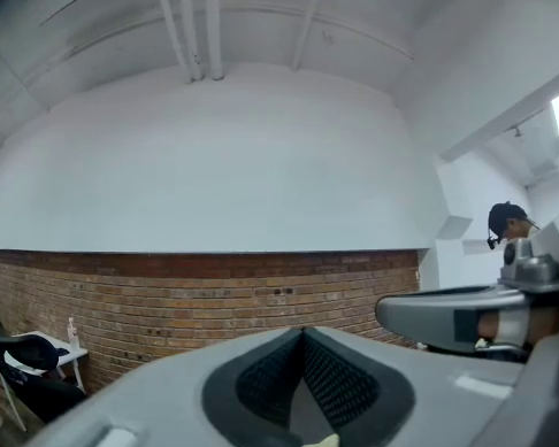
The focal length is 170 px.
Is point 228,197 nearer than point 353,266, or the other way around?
point 228,197

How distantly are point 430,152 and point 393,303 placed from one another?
1.537m

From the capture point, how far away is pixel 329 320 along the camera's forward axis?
0.929 m

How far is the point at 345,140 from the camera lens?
1.139 metres

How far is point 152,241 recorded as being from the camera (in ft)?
2.709

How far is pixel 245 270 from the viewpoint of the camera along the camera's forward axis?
37.85 inches

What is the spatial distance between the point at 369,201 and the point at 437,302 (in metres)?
1.092

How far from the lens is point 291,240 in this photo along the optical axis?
90.5 cm

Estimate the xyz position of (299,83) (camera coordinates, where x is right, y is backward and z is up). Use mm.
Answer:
(133, -1263, 1179)

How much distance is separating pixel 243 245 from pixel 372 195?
85.8cm

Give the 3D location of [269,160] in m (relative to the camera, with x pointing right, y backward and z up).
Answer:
(-0.061, -1.015, 0.374)

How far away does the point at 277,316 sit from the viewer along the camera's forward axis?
91.1cm

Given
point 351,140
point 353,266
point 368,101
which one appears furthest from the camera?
point 368,101

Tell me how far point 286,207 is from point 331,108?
0.936 metres

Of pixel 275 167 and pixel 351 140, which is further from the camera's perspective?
pixel 351 140

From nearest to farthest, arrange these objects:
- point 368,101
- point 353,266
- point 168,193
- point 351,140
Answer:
point 168,193 < point 353,266 < point 351,140 < point 368,101

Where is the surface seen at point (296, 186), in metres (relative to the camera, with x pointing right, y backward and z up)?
(0.093, -0.989, 0.212)

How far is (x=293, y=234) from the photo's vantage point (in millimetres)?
914

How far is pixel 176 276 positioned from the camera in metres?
0.910

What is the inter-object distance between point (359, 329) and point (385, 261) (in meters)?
0.514

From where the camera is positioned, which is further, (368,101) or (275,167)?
(368,101)

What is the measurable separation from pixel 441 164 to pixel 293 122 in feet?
3.754

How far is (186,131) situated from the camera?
1.015 m
